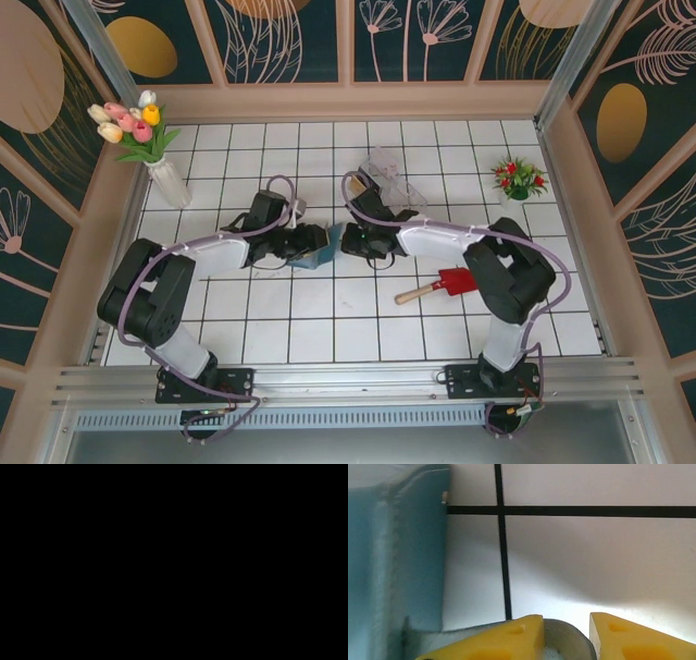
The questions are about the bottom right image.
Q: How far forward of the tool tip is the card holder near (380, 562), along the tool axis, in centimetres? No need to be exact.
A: 2 centimetres
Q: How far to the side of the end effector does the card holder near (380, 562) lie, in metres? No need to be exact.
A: 0.07 metres left
